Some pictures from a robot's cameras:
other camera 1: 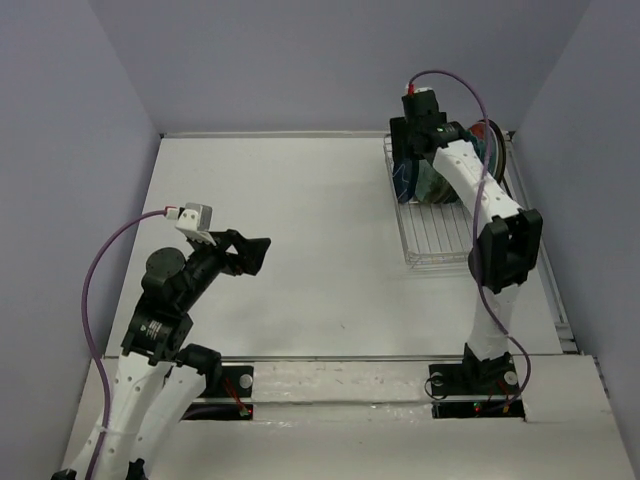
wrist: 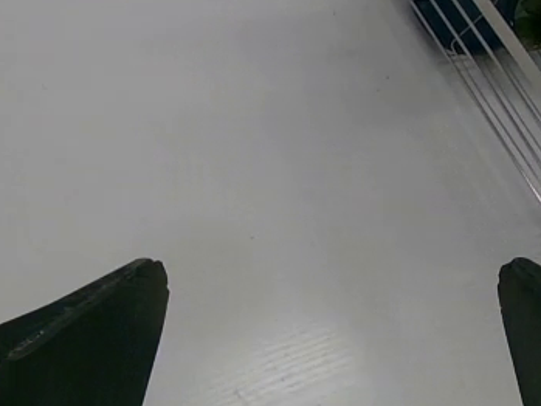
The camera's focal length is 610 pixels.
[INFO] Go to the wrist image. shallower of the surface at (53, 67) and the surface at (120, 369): the surface at (120, 369)
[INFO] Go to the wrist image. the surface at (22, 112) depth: 44.5cm
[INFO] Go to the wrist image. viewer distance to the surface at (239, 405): 38.8cm
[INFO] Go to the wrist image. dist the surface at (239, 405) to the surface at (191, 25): 31.6cm
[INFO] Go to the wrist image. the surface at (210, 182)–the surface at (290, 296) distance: 10.4cm
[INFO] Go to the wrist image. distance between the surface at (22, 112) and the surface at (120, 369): 36.3cm
